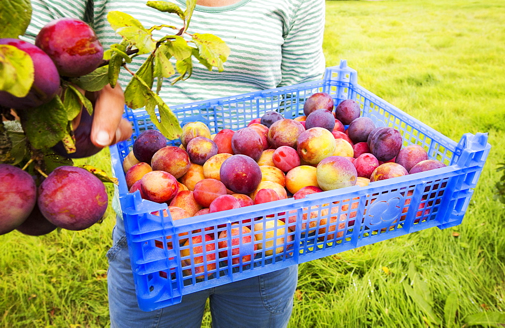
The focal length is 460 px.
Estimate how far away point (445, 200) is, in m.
0.52
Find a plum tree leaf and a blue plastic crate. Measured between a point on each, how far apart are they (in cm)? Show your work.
Plum tree leaf: pixel (164, 111), depth ≈ 39.4 cm
Blue plastic crate: pixel (307, 215), depth ≈ 46.5 cm
Difference in the image plane ≈ 16.3 cm
Depth difference = 46.5 − 39.4 = 7.1 cm
Total distance = √(difference in the image plane² + depth difference²) = √(16.3² + 7.1²) = 17.8 cm
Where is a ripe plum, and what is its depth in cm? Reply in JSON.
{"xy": [72, 198], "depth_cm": 33.9}
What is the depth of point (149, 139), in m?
0.59
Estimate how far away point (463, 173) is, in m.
0.50
